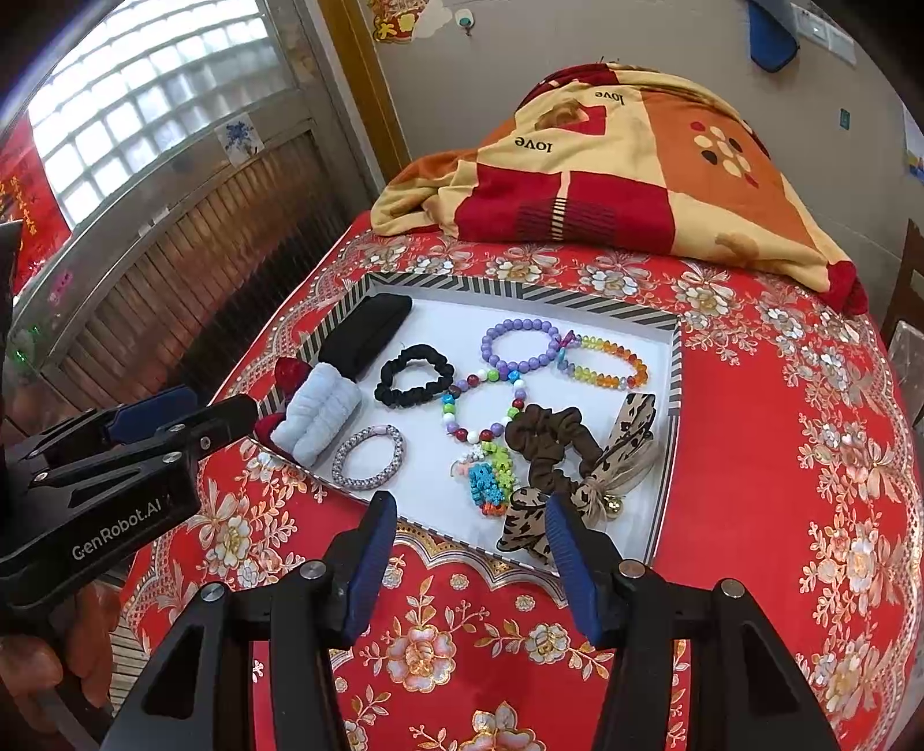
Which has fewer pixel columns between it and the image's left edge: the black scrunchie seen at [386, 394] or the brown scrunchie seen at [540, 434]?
the black scrunchie
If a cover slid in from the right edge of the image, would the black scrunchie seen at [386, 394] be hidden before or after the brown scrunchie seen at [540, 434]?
after
